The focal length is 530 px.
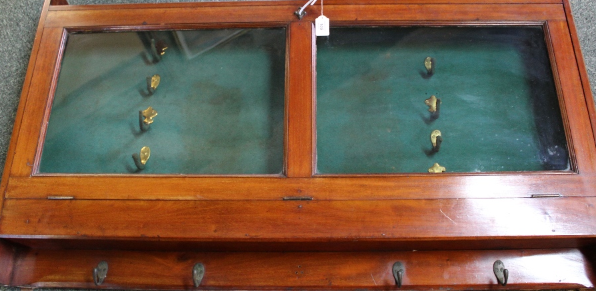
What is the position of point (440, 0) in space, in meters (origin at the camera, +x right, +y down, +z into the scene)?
(0.31, -0.31, 1.14)

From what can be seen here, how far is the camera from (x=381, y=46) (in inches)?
44.4

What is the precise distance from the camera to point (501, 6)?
1131mm

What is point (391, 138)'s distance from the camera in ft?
3.43

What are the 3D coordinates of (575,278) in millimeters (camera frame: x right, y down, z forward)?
(539, 258, 1025)

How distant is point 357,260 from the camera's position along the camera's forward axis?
1.05 metres

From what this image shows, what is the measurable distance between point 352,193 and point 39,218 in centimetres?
58

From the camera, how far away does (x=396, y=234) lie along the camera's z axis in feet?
3.10

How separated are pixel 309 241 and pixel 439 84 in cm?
44

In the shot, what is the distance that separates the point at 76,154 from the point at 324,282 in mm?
552

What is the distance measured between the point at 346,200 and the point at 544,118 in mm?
437

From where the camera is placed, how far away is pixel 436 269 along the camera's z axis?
1036 millimetres

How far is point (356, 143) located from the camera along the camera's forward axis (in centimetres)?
104

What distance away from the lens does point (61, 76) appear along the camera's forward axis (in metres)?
1.12

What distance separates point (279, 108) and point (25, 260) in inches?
23.3

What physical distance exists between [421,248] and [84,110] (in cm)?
74

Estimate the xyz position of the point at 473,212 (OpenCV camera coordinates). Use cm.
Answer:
(32, 12, 96)

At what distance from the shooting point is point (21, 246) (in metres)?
1.05
